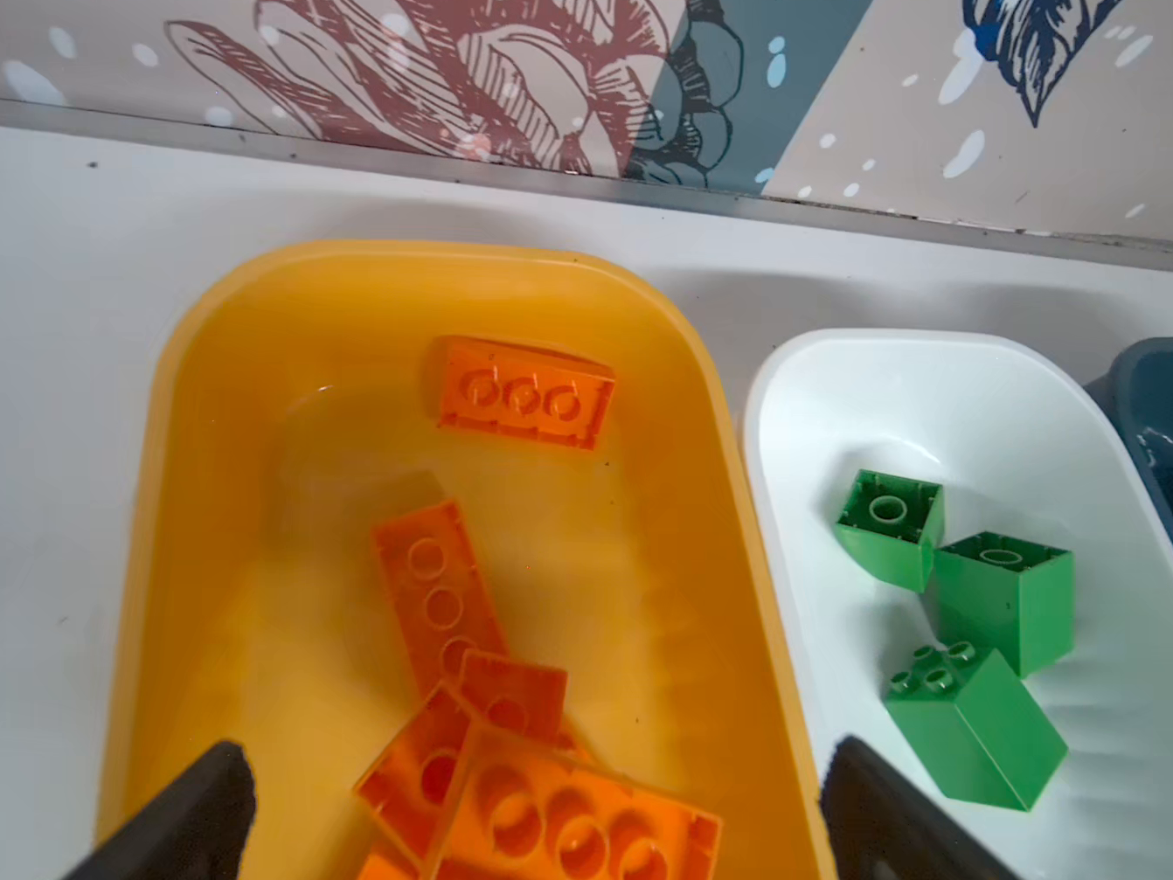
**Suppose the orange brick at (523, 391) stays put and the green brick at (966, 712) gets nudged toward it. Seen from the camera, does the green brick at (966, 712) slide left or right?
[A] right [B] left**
[B] left

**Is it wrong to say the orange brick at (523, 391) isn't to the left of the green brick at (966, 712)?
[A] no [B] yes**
[B] yes

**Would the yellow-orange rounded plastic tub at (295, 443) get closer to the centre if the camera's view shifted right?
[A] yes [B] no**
[B] no

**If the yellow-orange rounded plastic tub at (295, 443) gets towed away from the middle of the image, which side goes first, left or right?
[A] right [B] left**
[B] left

